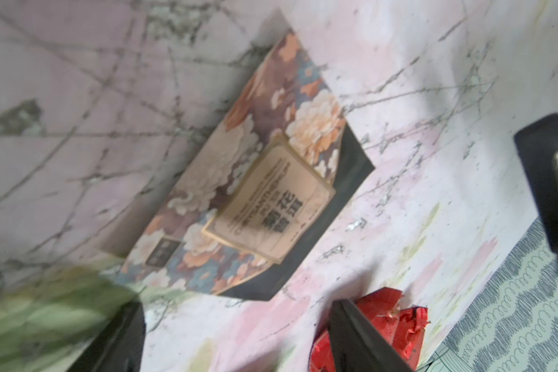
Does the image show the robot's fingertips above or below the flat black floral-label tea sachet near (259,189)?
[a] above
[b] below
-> b
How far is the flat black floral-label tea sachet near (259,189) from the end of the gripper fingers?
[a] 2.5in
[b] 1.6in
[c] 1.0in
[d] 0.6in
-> b
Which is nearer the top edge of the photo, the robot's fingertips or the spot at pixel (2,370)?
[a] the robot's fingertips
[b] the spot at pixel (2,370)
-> a
